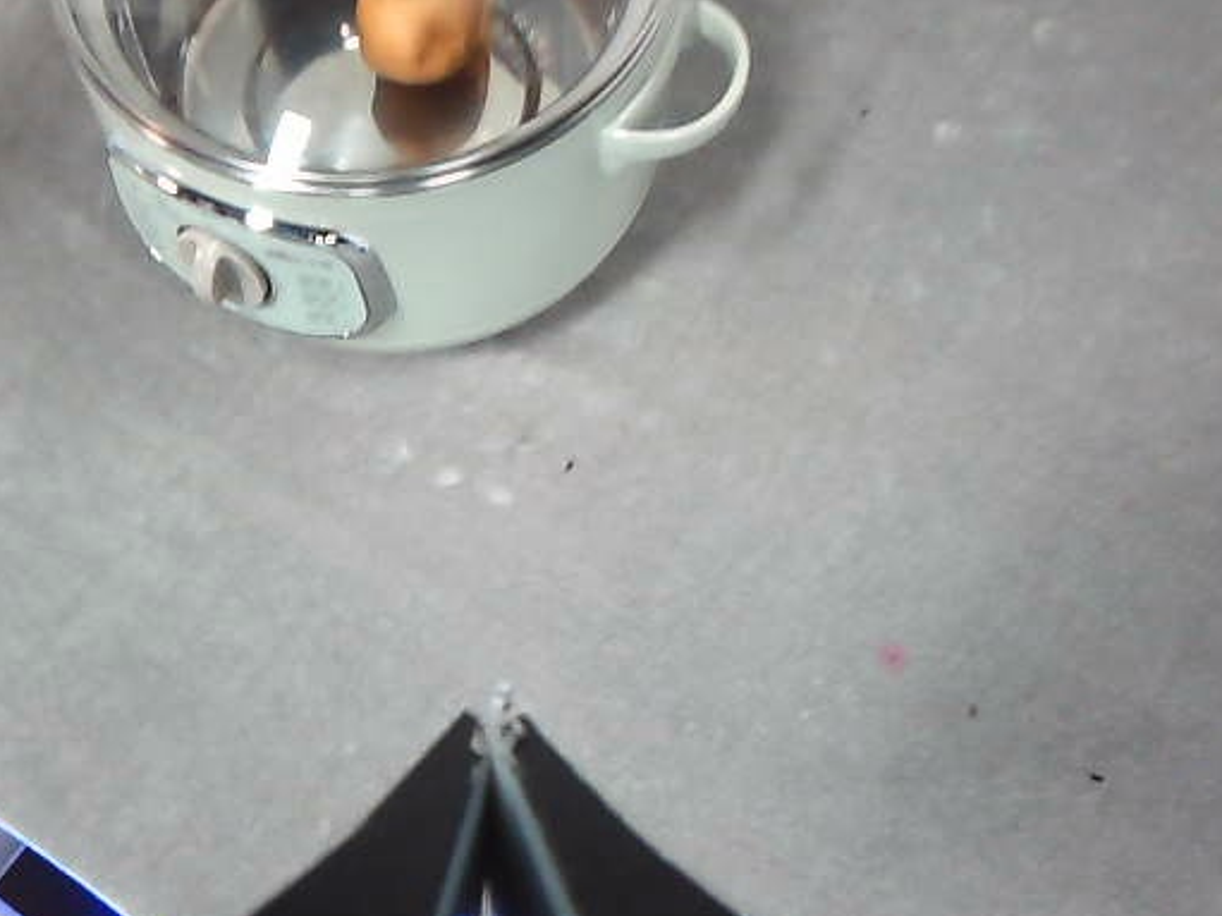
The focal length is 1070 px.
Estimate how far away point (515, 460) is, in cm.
48.0
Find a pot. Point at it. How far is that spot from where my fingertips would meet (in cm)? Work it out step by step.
Where the fingertips would meet: pixel (501, 735), depth ≈ 13.4 cm
Pot: pixel (343, 206), depth ≈ 37.8 cm
Forward = object depth − fingertip depth = 37.8 − 13.4 = 24.4 cm
Right of the fingertips ≈ -5.6 cm
Down from the fingertips ≈ -13.8 cm
Distance = √(forward² + right² + down²) = √(24.4² + (-5.6)² + (-13.8)²) = 28.6 cm
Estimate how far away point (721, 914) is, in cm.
8.3
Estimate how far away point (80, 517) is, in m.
0.475
